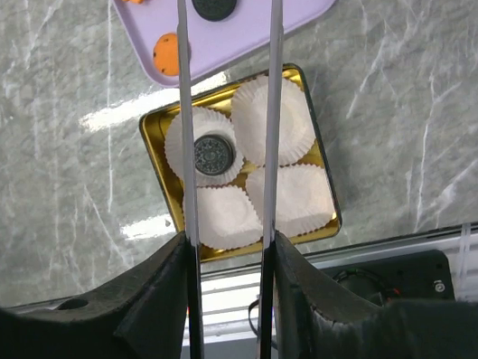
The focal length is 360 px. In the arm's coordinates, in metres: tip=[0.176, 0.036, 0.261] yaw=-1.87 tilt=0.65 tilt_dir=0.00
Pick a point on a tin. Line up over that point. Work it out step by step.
Tin: at (154, 162)
Spot straight below the gripper: (290, 157)
Offset right in the picture ≈ -0.139 m
Offset up in the picture ≈ -0.004 m
Picture right, in the arm's axes = (cos(yaw), sin(yaw)) = (cos(-1.87), sin(-1.87)) = (-0.295, -0.956)
Picture up, in the arm's axes = (-sin(yaw), cos(yaw)) = (0.956, -0.295)
Move = offset right × picture right + offset up × picture up = -0.139 × (-0.295, -0.956) + (-0.004) × (0.956, -0.295) = (0.037, 0.134) m
New position = tip + move = (0.176, 0.036) + (0.037, 0.134) = (0.213, 0.170) m
Distance to move = √(0.037² + 0.134²) = 0.139 m
Lined up to begin with (within 0.02 m)? 0.139 ≥ 0.02, so no
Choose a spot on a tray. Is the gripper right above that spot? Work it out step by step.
Tray: at (291, 4)
Spot straight below the gripper: (290, 157)
Offset right in the picture ≈ -0.004 m
Offset up in the picture ≈ 0.149 m
Picture right, in the arm's axes = (cos(yaw), sin(yaw)) = (cos(-1.87), sin(-1.87)) = (-0.295, -0.956)
Picture up, in the arm's axes = (-sin(yaw), cos(yaw)) = (0.956, -0.295)
Move = offset right × picture right + offset up × picture up = -0.004 × (-0.295, -0.956) + 0.149 × (0.956, -0.295) = (0.144, -0.040) m
New position = tip + move = (0.176, 0.036) + (0.144, -0.040) = (0.320, -0.004) m
Distance to move = √(0.144² + (-0.040)²) = 0.149 m
Lined up (within 0.02 m)? 0.149 ≥ 0.02, so no
